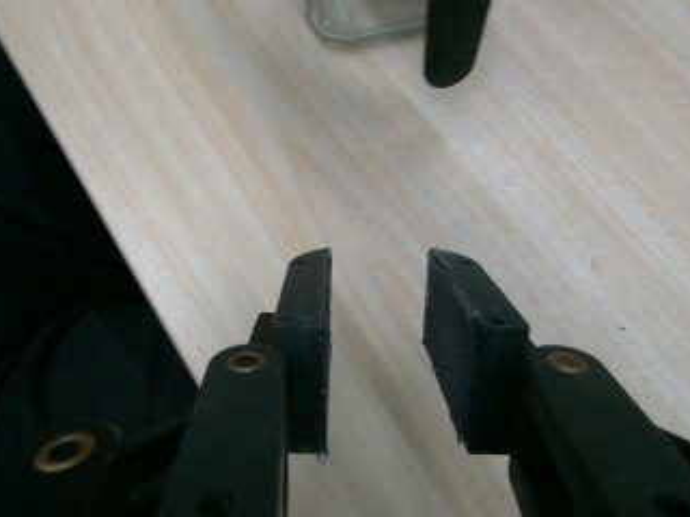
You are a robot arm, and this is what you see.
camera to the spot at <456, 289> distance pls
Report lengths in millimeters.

~85 mm

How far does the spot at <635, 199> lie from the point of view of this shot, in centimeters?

~14.9 cm

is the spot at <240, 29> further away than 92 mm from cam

yes

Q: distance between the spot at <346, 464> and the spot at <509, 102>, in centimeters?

~12.8 cm

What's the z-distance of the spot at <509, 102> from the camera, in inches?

~6.3 in

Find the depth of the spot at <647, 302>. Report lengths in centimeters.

~14.1 cm

